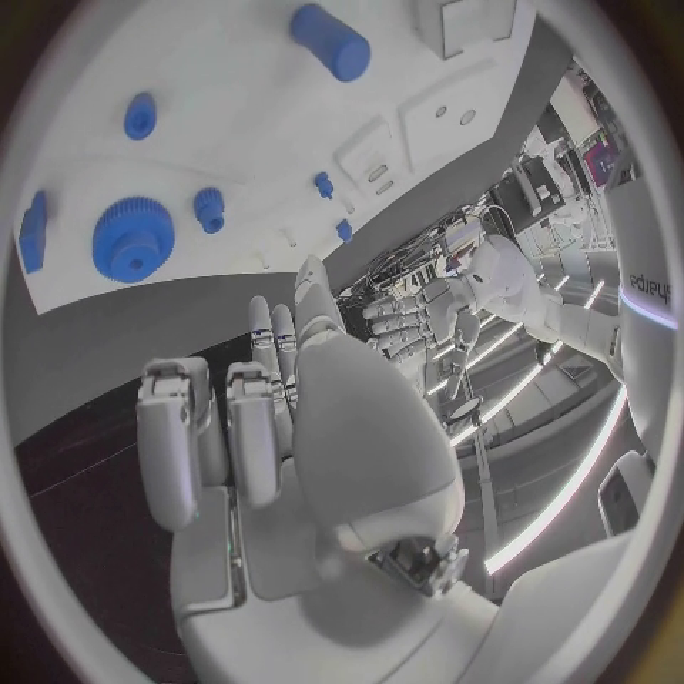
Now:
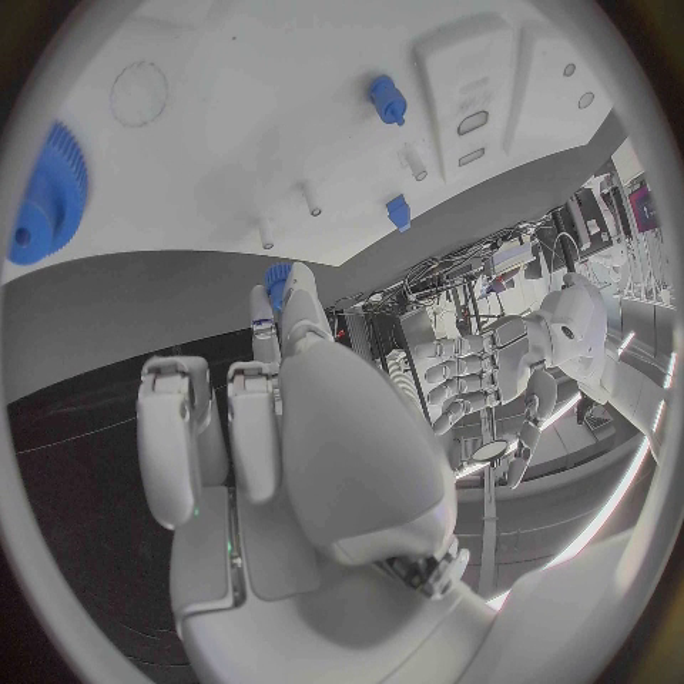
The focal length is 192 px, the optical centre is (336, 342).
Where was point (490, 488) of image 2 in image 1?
[482, 452]
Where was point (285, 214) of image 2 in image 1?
[274, 247]
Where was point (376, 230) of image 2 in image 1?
[332, 245]
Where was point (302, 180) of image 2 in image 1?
[284, 228]
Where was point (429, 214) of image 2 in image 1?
[366, 227]
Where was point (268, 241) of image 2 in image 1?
[266, 264]
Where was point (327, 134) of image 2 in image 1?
[296, 206]
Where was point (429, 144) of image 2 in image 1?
[354, 191]
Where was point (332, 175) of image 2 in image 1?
[300, 222]
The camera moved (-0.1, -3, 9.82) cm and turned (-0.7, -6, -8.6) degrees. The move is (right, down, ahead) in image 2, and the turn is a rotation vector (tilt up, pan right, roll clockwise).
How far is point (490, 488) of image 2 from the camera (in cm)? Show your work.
In image 1: (482, 452)
Lens distortion: too large to triangulate
Estimated depth: about 190.8 cm
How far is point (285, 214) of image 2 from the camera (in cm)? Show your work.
In image 1: (274, 247)
Lens distortion: too large to triangulate
Estimated depth: about 12.8 cm
